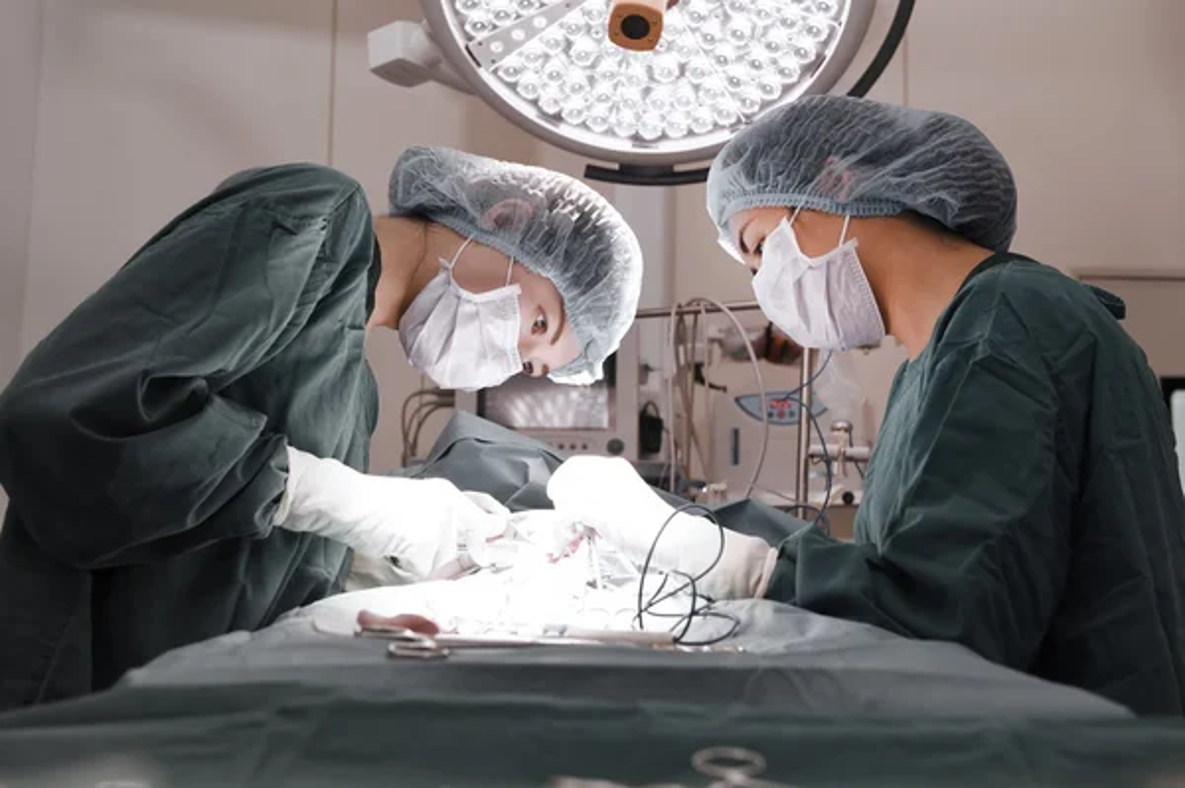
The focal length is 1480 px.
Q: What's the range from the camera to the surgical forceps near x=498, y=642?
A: 0.98 m.
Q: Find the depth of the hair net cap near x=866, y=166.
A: Roughly 1.38 m.
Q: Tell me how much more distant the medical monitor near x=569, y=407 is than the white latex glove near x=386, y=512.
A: 0.84 m, approximately.
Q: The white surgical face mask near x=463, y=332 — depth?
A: It's roughly 1.47 m from the lens.
